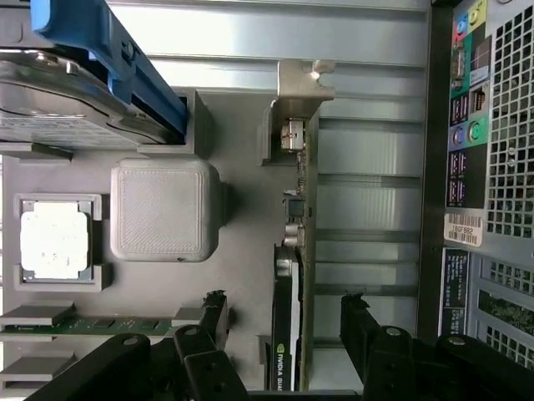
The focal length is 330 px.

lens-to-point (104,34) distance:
8.3 centimetres
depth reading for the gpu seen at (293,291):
15.5 centimetres
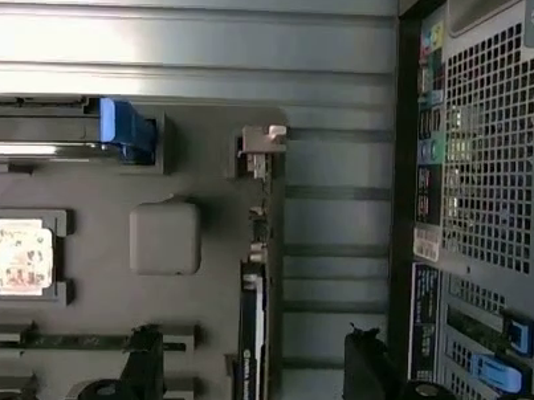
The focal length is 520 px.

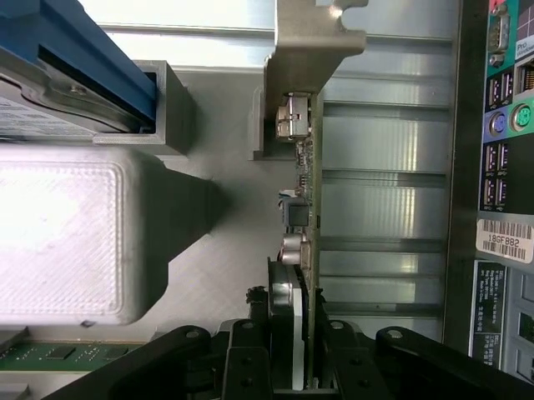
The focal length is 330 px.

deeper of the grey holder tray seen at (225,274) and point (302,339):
the grey holder tray seen at (225,274)
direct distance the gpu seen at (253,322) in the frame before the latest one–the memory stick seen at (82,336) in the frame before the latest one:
13.2 centimetres
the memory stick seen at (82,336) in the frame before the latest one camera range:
34.0 centimetres
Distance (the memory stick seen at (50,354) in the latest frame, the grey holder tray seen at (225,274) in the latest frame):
10.2 centimetres
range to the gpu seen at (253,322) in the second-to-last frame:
28.1 centimetres
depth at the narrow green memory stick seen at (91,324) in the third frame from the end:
21.4 centimetres
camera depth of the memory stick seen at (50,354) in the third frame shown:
17.4 centimetres
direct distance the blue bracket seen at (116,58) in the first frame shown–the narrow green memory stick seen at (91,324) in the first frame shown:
18.5 centimetres
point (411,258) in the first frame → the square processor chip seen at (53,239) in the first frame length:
24.4 centimetres
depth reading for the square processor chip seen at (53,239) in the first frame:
21.0 centimetres
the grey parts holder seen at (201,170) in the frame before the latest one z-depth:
35.0 centimetres
